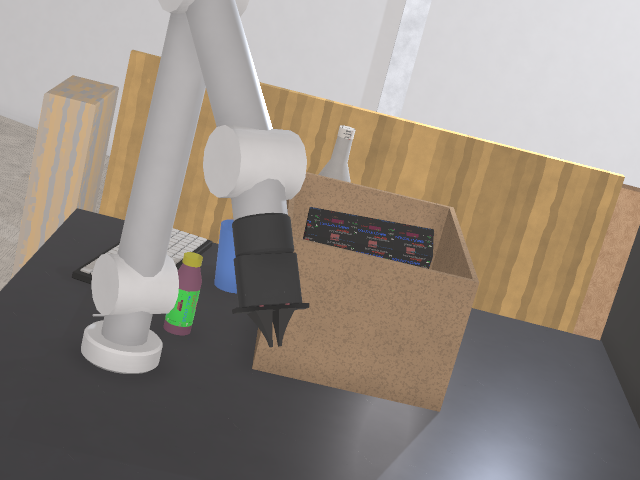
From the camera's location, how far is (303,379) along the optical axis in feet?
6.137

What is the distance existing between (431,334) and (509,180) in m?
0.860

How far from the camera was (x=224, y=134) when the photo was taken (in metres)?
1.466

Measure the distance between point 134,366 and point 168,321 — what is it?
0.186 m

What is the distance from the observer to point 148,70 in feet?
8.533

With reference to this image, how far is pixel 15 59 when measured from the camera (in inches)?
207.61

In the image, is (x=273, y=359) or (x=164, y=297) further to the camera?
(x=273, y=359)

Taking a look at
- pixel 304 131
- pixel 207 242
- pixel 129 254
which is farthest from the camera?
pixel 304 131

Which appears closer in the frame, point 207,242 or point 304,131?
point 207,242

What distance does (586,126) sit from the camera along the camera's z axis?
434.2 cm

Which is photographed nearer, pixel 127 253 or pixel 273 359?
pixel 127 253

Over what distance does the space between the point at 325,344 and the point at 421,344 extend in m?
0.147

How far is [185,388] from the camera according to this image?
1.747 m

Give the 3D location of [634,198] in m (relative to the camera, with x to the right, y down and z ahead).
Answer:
(0.998, -0.132, 3.849)

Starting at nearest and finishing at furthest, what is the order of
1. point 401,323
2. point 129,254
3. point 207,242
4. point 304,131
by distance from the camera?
point 129,254 → point 401,323 → point 207,242 → point 304,131

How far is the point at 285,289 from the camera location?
4.802 ft

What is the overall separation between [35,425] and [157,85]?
477mm

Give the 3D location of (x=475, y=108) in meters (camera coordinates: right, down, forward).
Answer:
(0.576, -0.487, 4.492)

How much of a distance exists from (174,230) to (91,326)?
0.572 metres

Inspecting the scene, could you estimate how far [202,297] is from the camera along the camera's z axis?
6.863 feet

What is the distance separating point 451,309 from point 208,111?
0.979 meters

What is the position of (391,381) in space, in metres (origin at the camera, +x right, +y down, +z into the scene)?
(0.110, 0.218, 1.870)

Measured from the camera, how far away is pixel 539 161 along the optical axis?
2609mm
